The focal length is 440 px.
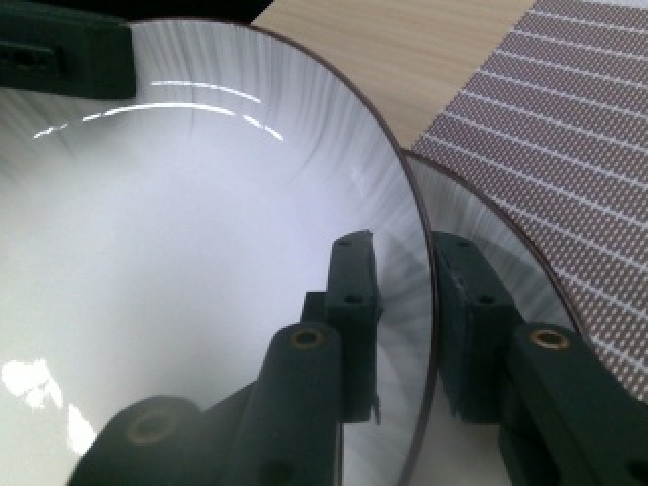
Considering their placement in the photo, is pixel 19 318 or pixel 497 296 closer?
pixel 497 296

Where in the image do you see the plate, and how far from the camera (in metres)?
(185,231), 0.167 metres

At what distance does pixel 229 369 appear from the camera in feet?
0.494

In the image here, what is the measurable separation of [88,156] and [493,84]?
15.8 centimetres

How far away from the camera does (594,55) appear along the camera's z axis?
159 mm

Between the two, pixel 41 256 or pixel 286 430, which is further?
pixel 41 256

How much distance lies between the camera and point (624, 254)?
121mm

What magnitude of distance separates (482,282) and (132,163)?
0.137 meters

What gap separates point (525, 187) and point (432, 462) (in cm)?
9.3

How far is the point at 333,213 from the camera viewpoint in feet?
0.424

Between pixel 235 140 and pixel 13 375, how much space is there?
115mm

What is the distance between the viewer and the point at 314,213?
0.451ft

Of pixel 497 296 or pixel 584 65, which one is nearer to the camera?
pixel 497 296

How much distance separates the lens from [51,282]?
0.568 feet

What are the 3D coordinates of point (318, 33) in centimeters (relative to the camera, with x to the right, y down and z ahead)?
(-0.2, -11.7, 24.5)

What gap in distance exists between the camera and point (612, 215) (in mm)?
128

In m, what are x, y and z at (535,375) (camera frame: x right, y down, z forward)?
(0.030, 0.019, 0.059)

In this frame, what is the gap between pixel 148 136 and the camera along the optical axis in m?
0.161
